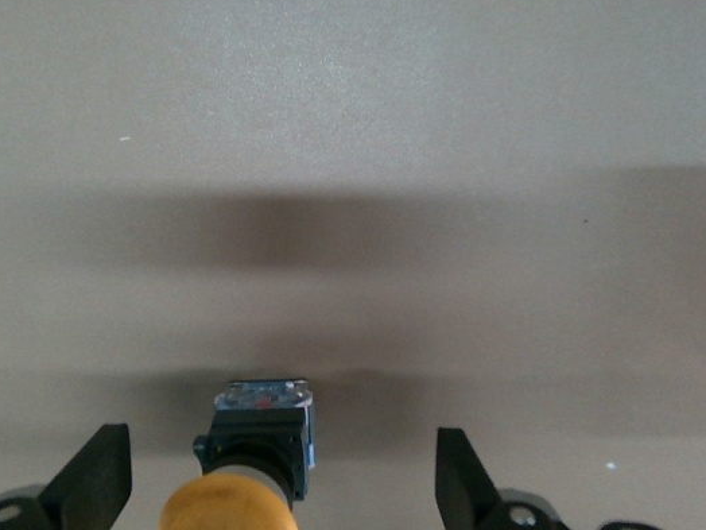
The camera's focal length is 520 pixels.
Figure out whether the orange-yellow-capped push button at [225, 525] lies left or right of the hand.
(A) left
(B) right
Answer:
A
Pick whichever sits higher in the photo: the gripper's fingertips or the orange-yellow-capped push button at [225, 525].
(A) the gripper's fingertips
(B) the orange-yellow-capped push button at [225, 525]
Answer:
A
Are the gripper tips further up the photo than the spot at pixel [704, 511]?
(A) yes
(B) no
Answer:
A
